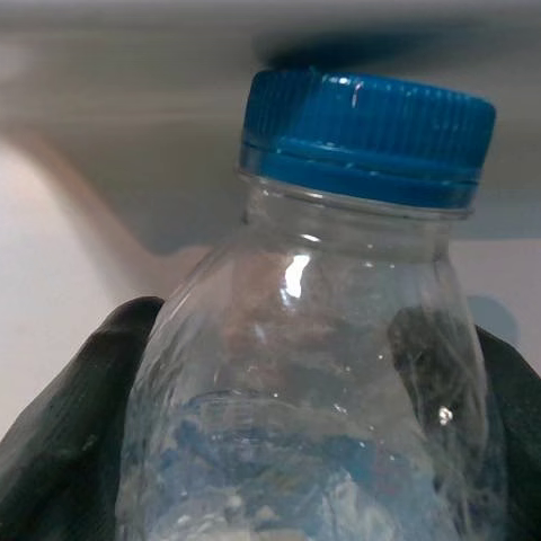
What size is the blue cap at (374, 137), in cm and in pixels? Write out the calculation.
Real span: about 3.3 cm
Edge pixels: (246, 116), (483, 156)
Apparent span = sqrt((483 - 246)^2 + (156 - 116)^2) = 240 px
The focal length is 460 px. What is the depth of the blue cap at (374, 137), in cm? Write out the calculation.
Distance from the camera = focal length * real span / apparent span = 460 * 3.3 / 240 = 6.3 cm
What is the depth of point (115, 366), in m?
0.062
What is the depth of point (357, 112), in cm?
5.7
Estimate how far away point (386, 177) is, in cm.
6.0
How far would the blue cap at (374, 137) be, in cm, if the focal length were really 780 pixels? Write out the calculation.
Distance from the camera = focal length * real span / apparent span = 780 * 3.3 / 240 = 10.7 cm
